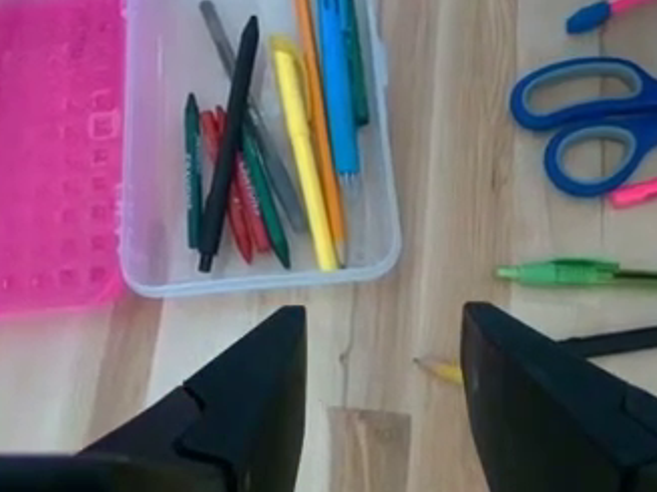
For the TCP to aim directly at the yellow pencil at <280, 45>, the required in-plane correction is 0.04 m to the left and 0.03 m up.
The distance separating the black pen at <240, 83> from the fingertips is 0.27 m.
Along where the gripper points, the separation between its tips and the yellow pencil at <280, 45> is 0.27 m.
